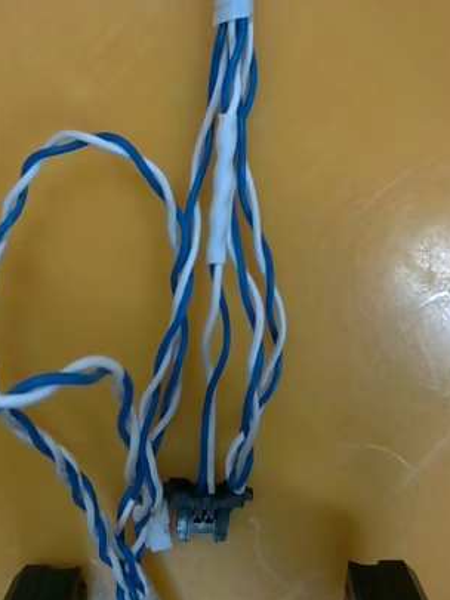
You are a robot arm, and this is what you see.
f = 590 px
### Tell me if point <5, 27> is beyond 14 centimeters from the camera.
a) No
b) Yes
a) No

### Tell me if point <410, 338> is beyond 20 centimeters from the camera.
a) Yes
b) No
b) No

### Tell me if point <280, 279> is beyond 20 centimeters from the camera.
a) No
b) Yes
a) No

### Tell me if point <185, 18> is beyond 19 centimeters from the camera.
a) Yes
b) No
b) No

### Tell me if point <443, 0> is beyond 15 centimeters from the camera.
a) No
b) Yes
a) No

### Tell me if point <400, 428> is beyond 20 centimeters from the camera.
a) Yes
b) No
b) No

